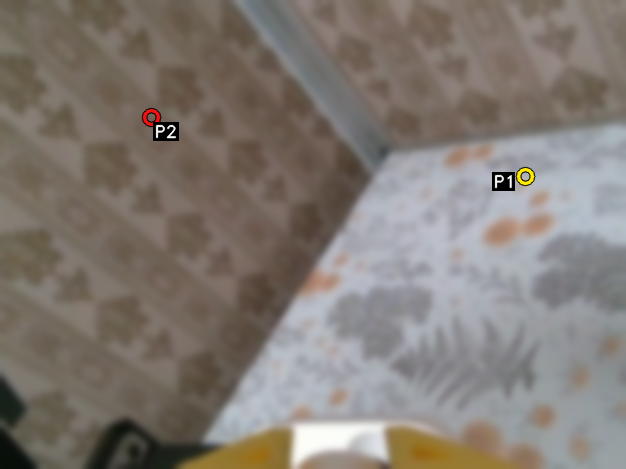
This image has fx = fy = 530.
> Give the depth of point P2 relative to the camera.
69.3 cm
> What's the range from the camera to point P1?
60.1 cm
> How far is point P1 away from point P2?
47.5 cm
